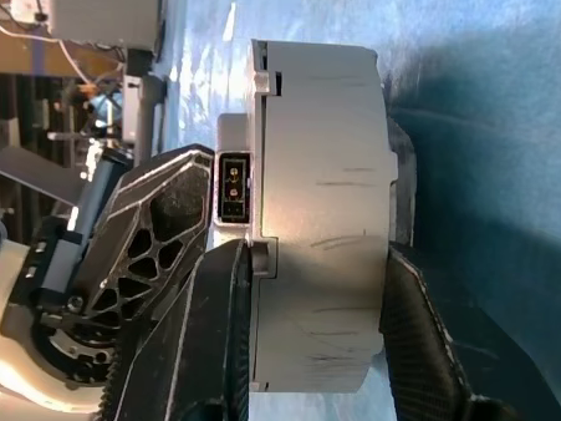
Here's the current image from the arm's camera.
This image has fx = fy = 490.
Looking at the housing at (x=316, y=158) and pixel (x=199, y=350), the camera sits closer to pixel (x=199, y=350).
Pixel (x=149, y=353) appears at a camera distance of 6.8 cm.
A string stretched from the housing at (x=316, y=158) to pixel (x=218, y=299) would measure 3.4 cm.
